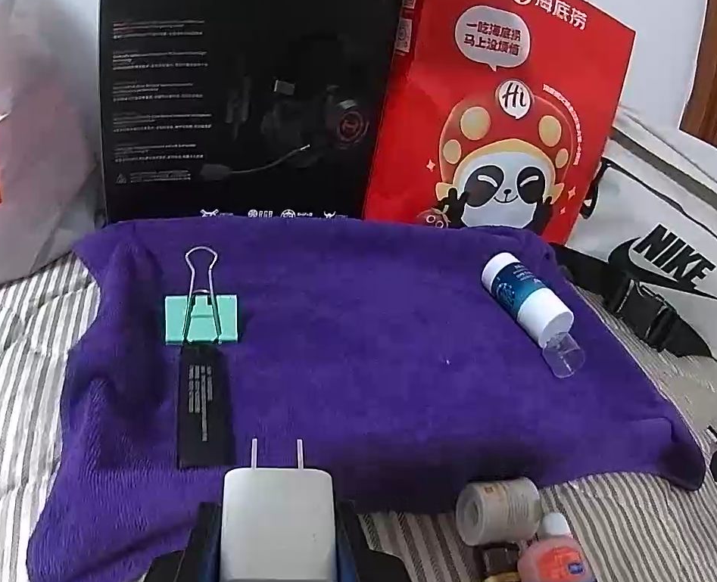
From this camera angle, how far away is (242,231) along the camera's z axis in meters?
0.313

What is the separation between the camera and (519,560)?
0.560ft

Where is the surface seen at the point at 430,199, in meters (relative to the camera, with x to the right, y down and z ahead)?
(0.061, -0.078, 0.384)

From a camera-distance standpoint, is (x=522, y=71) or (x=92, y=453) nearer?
(x=92, y=453)

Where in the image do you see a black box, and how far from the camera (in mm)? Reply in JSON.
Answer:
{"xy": [244, 77], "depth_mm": 300}

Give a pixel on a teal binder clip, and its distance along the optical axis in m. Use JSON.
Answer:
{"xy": [204, 314], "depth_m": 0.250}

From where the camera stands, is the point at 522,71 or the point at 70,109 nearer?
the point at 70,109

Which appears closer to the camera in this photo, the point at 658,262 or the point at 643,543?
the point at 643,543

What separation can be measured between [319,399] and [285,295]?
0.300 feet

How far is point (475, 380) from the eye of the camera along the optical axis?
277 mm

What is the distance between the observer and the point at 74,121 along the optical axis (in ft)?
0.861

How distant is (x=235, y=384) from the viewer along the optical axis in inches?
9.08

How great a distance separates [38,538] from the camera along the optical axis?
0.122 m

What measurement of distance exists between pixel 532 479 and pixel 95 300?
11.24 inches

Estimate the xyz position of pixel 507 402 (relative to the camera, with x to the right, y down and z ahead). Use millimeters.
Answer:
(92, 63, 268)

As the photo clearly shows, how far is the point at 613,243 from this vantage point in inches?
17.52

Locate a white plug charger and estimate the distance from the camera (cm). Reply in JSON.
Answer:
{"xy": [276, 533], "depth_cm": 9.1}

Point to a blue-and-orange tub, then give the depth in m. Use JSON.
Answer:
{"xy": [557, 573], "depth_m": 0.155}

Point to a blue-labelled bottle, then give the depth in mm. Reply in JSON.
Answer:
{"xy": [528, 300], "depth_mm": 324}

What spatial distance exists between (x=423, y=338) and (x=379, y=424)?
84 mm

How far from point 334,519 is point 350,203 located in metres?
0.315

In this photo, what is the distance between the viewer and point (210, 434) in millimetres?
187

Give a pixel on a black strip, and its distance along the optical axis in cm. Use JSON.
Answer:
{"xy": [204, 406], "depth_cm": 19.9}
